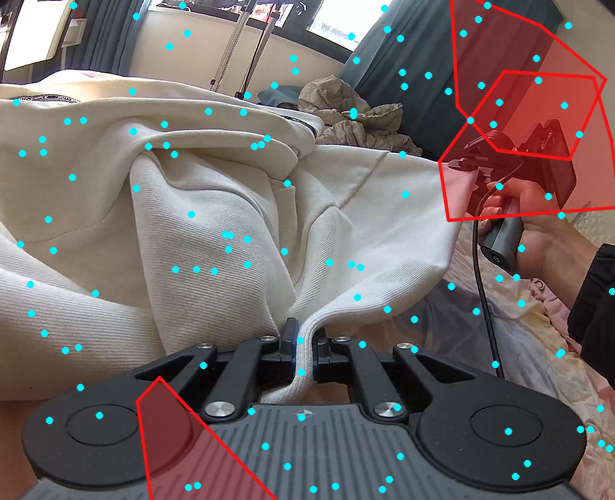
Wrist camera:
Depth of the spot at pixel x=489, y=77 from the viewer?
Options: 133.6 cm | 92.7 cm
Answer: 133.6 cm
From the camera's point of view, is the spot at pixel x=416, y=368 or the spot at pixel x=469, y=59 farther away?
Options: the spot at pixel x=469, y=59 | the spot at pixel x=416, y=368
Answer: the spot at pixel x=469, y=59
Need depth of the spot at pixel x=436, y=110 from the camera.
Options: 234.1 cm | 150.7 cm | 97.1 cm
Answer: 150.7 cm
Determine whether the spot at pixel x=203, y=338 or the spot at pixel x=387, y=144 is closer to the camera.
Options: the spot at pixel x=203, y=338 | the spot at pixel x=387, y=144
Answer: the spot at pixel x=203, y=338
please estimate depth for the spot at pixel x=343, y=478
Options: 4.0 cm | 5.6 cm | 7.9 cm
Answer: 4.0 cm
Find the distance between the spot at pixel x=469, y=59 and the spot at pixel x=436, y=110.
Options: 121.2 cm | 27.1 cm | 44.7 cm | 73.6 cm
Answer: 44.7 cm
